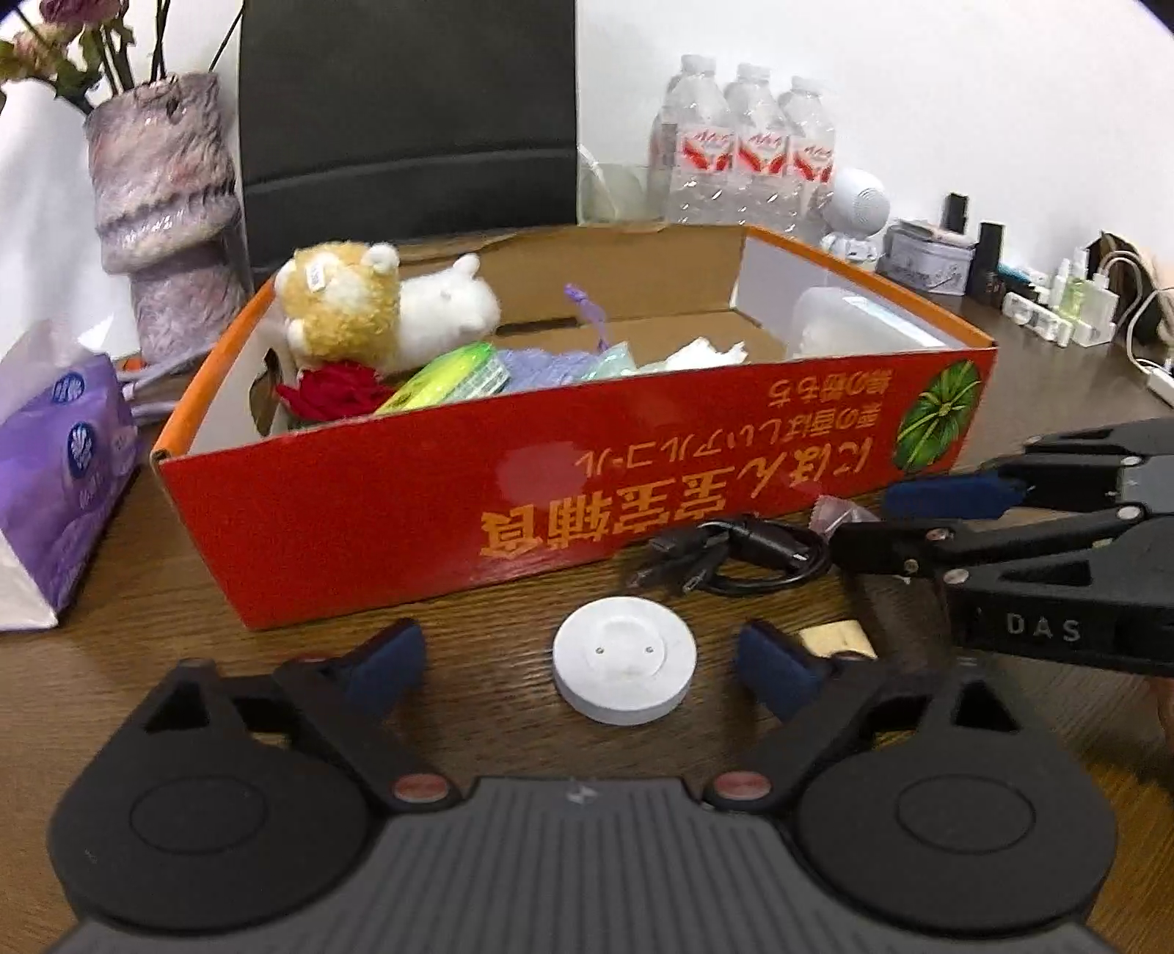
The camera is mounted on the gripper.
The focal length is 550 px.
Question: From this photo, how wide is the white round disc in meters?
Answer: 0.040

